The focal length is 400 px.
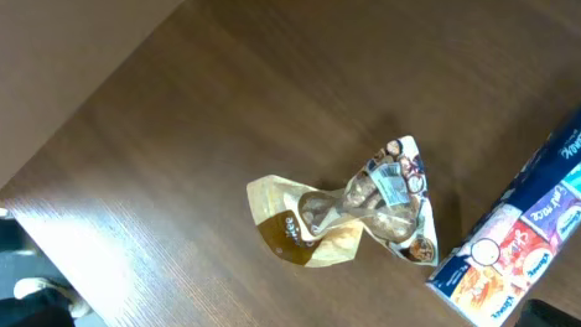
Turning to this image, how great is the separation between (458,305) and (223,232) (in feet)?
0.929

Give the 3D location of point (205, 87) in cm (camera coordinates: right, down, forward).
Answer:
(-11.5, -10.3, 56.2)

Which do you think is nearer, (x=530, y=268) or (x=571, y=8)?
(x=530, y=268)

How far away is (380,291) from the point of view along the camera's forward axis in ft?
1.478

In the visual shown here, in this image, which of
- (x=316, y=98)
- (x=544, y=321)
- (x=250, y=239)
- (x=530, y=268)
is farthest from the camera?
(x=316, y=98)

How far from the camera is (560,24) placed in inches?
19.42

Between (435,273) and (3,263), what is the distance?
5.116 ft

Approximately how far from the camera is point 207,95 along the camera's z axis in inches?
21.98

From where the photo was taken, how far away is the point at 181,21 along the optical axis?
59.8 centimetres

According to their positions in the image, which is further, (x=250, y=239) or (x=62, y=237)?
(x=62, y=237)

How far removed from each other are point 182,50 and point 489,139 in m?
0.428

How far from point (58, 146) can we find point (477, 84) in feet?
1.864

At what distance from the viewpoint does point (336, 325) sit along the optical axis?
0.450 metres

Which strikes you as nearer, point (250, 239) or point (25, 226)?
point (250, 239)

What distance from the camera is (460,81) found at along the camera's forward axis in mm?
498

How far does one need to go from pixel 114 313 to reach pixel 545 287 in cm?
50.9

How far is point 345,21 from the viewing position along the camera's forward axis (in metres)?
0.550

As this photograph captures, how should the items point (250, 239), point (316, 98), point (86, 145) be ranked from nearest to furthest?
point (250, 239), point (316, 98), point (86, 145)

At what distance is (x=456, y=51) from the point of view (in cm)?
51.0

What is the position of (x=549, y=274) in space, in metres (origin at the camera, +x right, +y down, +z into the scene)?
(0.287, 0.123, 0.421)

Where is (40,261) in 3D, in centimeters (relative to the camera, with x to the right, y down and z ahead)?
(-86.0, 34.1, 141.1)

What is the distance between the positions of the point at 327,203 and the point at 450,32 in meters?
0.279

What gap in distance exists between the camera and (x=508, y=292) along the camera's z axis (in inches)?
14.70
